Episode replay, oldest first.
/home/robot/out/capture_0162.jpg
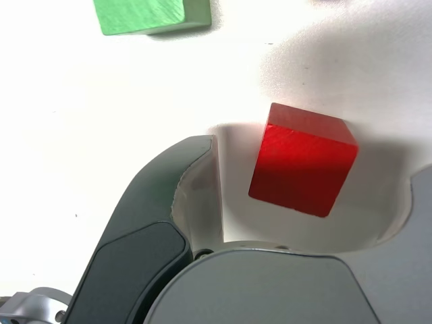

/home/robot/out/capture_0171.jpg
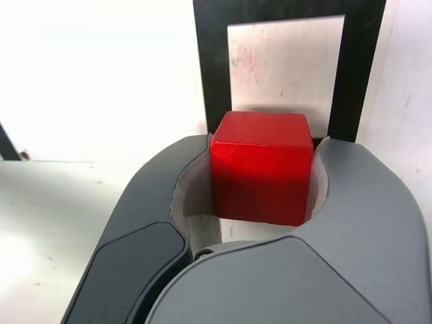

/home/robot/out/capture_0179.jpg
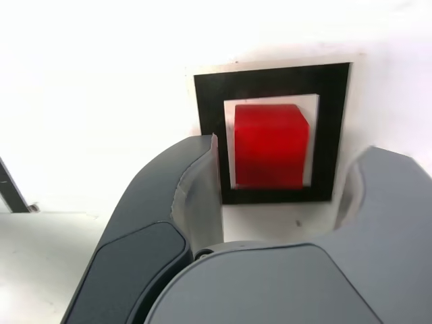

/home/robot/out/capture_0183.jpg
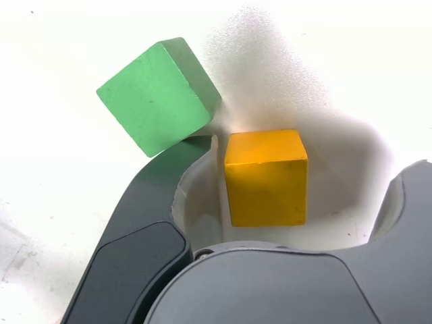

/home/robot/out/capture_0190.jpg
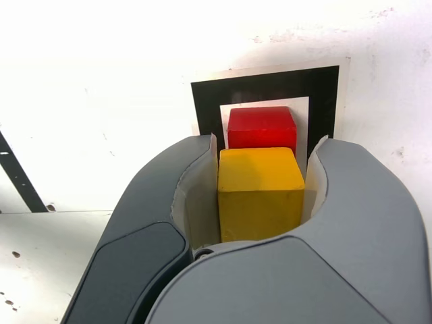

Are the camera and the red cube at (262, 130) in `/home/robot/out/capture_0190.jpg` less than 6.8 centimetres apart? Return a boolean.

False

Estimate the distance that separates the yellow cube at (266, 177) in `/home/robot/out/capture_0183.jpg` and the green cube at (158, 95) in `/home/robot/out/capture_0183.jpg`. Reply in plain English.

The distance is about 6.2 centimetres.

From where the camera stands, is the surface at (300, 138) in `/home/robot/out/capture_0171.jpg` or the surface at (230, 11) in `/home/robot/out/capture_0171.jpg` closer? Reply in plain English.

Closer: the surface at (300, 138) in `/home/robot/out/capture_0171.jpg`

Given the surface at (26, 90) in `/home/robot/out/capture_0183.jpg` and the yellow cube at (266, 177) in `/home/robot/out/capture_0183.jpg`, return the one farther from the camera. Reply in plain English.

The surface at (26, 90) in `/home/robot/out/capture_0183.jpg`, I'd say.

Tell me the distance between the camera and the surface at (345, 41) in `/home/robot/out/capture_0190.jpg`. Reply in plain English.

Around 15.9 centimetres.

